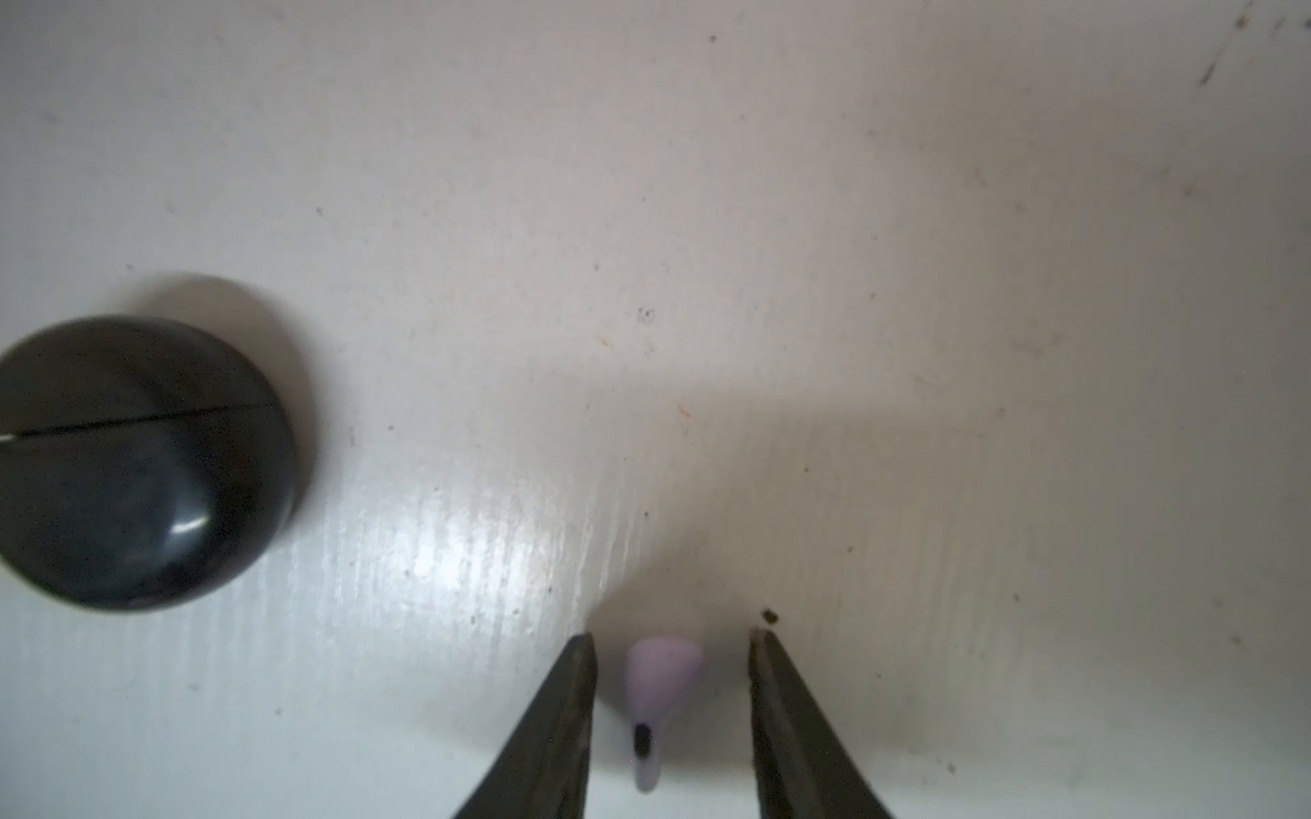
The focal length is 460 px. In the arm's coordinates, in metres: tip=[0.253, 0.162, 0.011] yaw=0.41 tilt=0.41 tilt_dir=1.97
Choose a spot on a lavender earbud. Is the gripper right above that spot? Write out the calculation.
Lavender earbud: at (663, 681)
Where the gripper would land: (666, 651)
Error right in the image ≈ -0.001 m
Error up in the image ≈ -0.006 m
Image right, in the arm's axes = (cos(yaw), sin(yaw)) = (cos(0.41), sin(0.41)) = (0.917, 0.399)
Image up, in the arm's axes = (-sin(yaw), cos(yaw)) = (-0.399, 0.917)
Move = error right * image right + error up * image up = -0.001 * (0.917, 0.399) + (-0.006) * (-0.399, 0.917) = (0.001, -0.006) m
New position = tip + move = (0.253, 0.162) + (0.001, -0.006) = (0.254, 0.156) m
Length of the move = sqrt(0.001^2 + (-0.006)^2) = 0.006 m
Lined up (within 0.02 m)? 0.006 < 0.02, so yes
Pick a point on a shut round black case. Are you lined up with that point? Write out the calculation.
Shut round black case: at (142, 461)
Where the gripper would land: (666, 651)
Error right in the image ≈ -0.086 m
Error up in the image ≈ 0.042 m
Image right, in the arm's axes = (cos(yaw), sin(yaw)) = (cos(0.41), sin(0.41)) = (0.917, 0.399)
Image up, in the arm's axes = (-sin(yaw), cos(yaw)) = (-0.399, 0.917)
Move = error right * image right + error up * image up = -0.086 * (0.917, 0.399) + 0.042 * (-0.399, 0.917) = (-0.096, 0.004) m
New position = tip + move = (0.253, 0.162) + (-0.096, 0.004) = (0.157, 0.166) m
Length of the move = sqrt((-0.096)^2 + 0.004^2) = 0.096 m
Lined up (within 0.02 m)? 0.096 >= 0.02, so no
